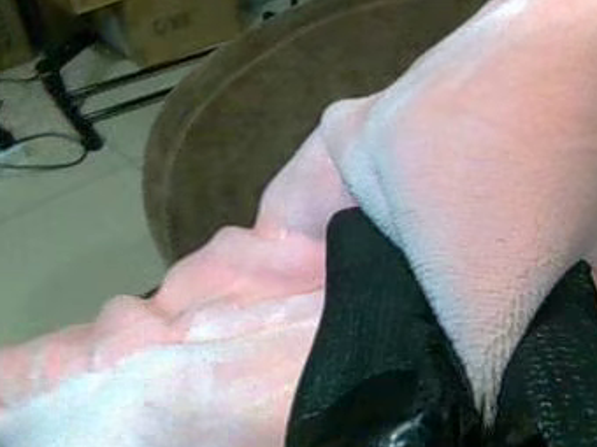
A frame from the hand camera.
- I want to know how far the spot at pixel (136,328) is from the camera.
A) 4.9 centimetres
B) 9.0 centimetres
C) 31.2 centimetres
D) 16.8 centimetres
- D
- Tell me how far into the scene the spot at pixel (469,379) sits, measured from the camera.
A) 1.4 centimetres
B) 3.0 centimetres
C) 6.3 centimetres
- C
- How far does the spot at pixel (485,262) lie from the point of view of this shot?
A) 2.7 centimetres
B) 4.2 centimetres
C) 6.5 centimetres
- C
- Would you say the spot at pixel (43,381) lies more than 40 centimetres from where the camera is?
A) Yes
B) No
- B
